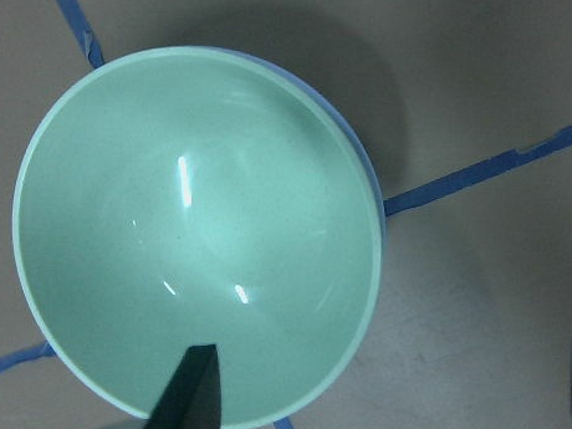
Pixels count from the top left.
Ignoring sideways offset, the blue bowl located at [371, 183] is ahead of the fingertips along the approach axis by 6.9 cm.
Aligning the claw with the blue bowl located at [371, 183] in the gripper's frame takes 0.3 cm to the left and 3.6 cm up.
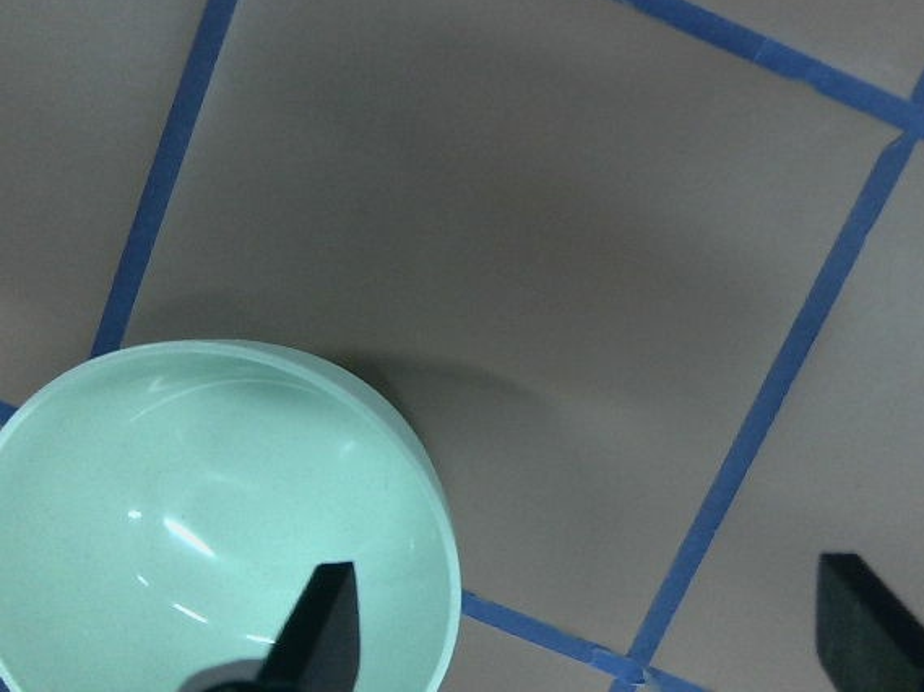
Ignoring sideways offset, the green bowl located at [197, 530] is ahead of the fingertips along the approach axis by 11.4 cm.
